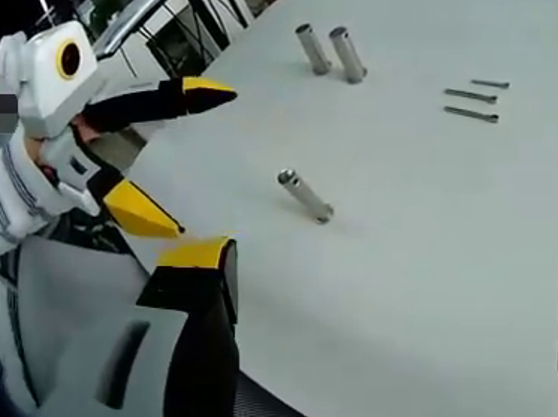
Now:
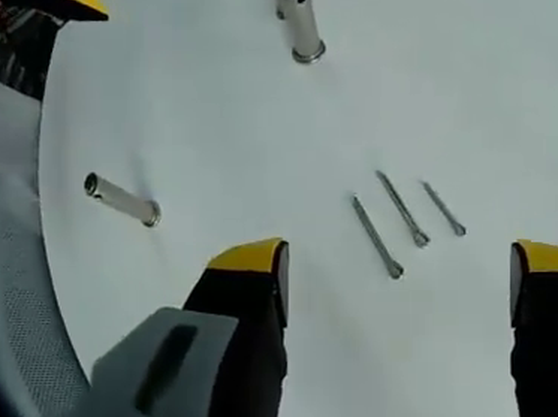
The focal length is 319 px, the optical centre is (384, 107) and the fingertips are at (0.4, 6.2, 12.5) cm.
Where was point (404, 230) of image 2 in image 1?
[480, 102]
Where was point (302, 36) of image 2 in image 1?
[351, 66]
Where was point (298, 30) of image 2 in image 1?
[347, 63]
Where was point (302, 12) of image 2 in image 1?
[348, 47]
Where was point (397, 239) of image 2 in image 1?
[480, 106]
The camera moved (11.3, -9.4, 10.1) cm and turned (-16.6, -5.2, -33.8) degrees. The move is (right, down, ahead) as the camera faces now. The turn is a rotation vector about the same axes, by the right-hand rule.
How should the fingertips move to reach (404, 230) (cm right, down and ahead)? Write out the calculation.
Same point in image 1: (480, 102)
Lens distortion: small
Without the rotation = (480, 102) rotated by (16.6, 5.2, 33.8) degrees = (526, 78)
Shift in y = 78 - 230 = -152 px
Pixels from centre = 78 - 107 = -29 px
Depth = (focal length * move down - pixels from centre * move ahead) / shift = (319 * (-9.4) - (-29) * 10.1) / (-152) = (-2998.6 - (-292.9)) / (-152) = -2705.7 / (-152) = 17.8 cm
Right of the camera ≈ 1.2 cm
Down from the camera ≈ 7.3 cm
From the fingertips = (right, down, depth) - fingertips = (1.2, 7.3, 17.8) - (0.4, 6.2, 12.5) = (0.8, 1.1, 5.3) cm
Between the fingers? no
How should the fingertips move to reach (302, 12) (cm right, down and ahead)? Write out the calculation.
Same point in image 1: (348, 47)
Lens distortion: small
Without the rotation = (348, 47) rotated by (16.6, 5.2, 33.8) degrees = (446, -54)
Shift in x = 446 - 302 = 144 px
Pixels from centre = 446 - 384 = 62 px
Depth = (focal length * move right - pixels from centre * move ahead) / shift = (319 * 11.3 - 62 * 10.1) / 144 = (3604.7 - 626.2) / 144 = 2978.5 / 144 = 20.7 cm
Right of the camera ≈ -5.5 cm
Down from the camera ≈ -6.5 cm
From the fingertips = (right, down, depth) - fingertips = (-5.5, -6.5, 20.7) - (0.4, 6.2, 12.5) = (-5.9, -12.7, 8.2) cm
Between the fingers? no
